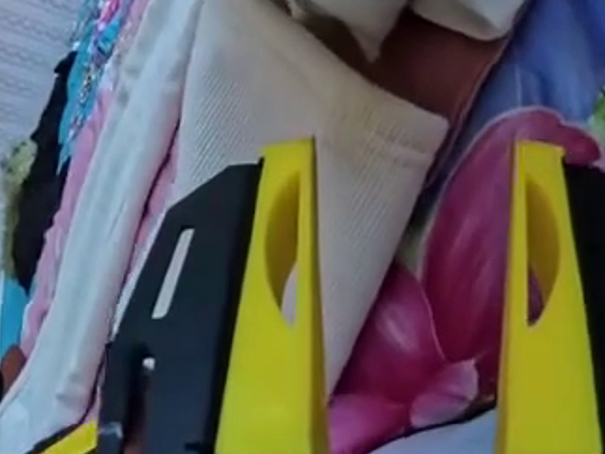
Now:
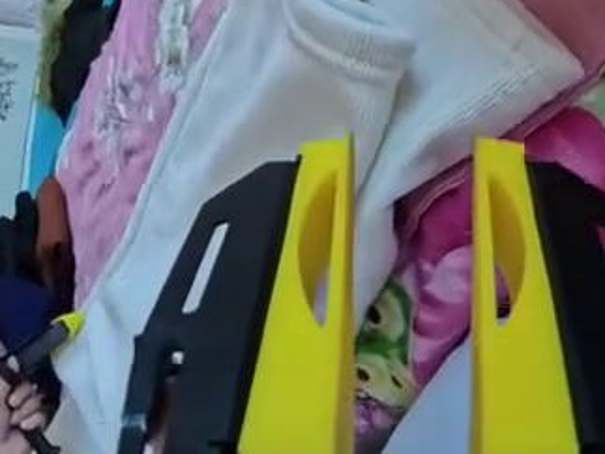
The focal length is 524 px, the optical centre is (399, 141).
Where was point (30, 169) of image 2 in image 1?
out of view
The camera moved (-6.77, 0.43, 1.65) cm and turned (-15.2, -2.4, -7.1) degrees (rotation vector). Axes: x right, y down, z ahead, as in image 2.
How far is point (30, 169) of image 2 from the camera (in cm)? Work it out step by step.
Same point in image 1: out of view, so can't triangulate
Depth ≈ 143.9 cm
